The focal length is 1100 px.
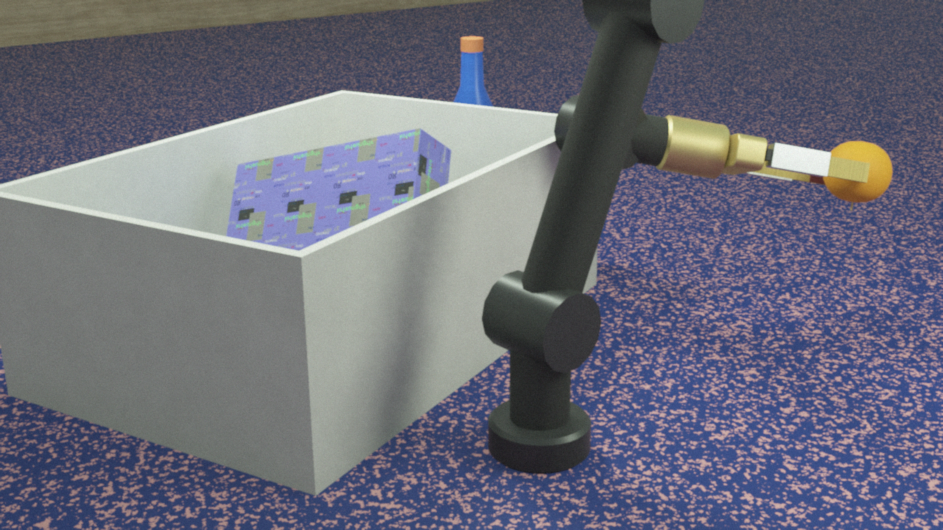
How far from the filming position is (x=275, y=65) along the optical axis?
310.8 centimetres

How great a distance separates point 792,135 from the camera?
2260 millimetres

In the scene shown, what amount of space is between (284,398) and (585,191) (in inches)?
12.35

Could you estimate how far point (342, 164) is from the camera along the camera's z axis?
48.67 inches

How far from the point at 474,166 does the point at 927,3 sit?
3.66 m

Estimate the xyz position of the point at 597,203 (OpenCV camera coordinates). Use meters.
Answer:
(0.110, -0.053, 0.959)

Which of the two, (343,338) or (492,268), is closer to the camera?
(343,338)

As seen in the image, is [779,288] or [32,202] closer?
[32,202]

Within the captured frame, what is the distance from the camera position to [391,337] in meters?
1.03

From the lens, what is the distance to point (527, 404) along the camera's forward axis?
990mm

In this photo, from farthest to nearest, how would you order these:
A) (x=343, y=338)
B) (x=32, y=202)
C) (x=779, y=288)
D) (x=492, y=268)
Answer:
(x=779, y=288), (x=492, y=268), (x=32, y=202), (x=343, y=338)

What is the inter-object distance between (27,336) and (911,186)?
1447 millimetres

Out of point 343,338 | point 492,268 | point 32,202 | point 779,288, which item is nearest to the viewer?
point 343,338

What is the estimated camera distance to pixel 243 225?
4.241ft

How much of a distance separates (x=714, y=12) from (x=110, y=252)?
3.59 meters

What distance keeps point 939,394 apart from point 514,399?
0.47 metres

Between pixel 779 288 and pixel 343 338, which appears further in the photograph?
pixel 779 288

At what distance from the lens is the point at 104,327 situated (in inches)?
40.80

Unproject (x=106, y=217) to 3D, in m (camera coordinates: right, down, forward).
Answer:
(-0.328, -0.043, 0.991)

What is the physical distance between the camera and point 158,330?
3.278ft

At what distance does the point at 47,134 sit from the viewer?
2302 mm

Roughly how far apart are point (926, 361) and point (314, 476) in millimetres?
693

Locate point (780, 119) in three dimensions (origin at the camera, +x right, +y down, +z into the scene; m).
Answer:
(0.673, -0.317, 2.402)
